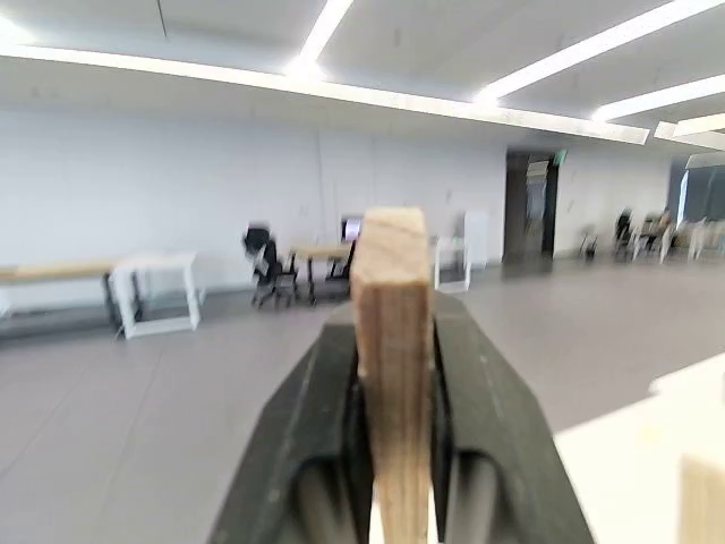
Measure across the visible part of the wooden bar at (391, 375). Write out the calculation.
True size ≈ 1.3 cm
Opposite edges: (360, 377), (429, 374)
Apparent size = √((429 - 360)² + (377 - 374)²) = 69 px
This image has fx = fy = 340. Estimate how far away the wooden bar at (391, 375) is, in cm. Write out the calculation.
Depth = focal length × true size / apparent size = 340 × 1.3 / 69 = 6.4 cm
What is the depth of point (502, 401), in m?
0.06
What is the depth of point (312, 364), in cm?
6.9
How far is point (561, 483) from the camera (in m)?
0.05
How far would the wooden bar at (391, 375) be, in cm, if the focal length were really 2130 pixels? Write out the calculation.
Depth = focal length × true size / apparent size = 2130 × 1.3 / 69 = 40.1 cm
